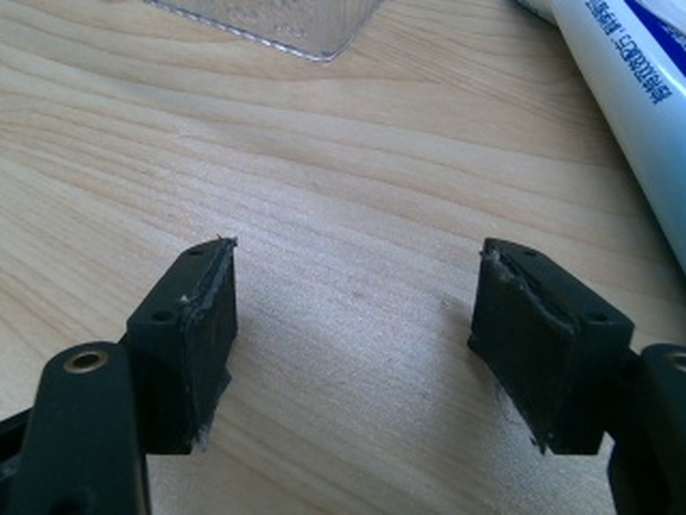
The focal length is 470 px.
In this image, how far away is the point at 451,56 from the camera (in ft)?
0.51

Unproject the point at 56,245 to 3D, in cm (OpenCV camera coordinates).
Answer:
(-7.4, -0.3, 11.6)

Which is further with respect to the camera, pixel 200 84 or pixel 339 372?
pixel 200 84

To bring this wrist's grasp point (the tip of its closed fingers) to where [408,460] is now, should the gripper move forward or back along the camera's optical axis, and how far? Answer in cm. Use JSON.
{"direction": "back", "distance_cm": 1.7}

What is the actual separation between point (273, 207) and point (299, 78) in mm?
51

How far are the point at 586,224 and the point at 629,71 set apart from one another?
1.48 inches

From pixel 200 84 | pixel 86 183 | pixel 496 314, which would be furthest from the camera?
pixel 200 84

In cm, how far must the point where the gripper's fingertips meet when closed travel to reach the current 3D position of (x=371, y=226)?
1.8

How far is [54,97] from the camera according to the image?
0.463ft

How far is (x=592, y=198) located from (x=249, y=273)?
94 mm

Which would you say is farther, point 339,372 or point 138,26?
point 138,26

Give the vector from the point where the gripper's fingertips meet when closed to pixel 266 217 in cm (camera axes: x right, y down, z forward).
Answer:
(-2.3, -1.7, 1.0)

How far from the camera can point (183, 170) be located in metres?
0.13

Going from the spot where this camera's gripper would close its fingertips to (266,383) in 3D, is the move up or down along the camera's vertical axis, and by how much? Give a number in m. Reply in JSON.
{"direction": "down", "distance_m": 0.021}

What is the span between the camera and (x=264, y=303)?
4.35 inches

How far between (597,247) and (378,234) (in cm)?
5.6

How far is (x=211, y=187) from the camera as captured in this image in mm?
126

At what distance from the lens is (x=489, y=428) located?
0.325 ft

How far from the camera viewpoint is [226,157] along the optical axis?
0.431ft

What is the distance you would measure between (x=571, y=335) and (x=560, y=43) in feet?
0.44

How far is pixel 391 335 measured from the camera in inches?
4.24

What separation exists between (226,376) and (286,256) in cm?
3.3

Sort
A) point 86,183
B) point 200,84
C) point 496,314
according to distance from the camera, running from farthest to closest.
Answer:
point 200,84 → point 86,183 → point 496,314

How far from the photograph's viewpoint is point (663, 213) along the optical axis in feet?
0.36

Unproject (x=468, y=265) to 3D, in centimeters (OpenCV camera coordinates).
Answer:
(3.1, 0.2, 11.8)

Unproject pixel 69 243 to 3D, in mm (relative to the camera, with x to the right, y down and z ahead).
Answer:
(-71, -4, 116)
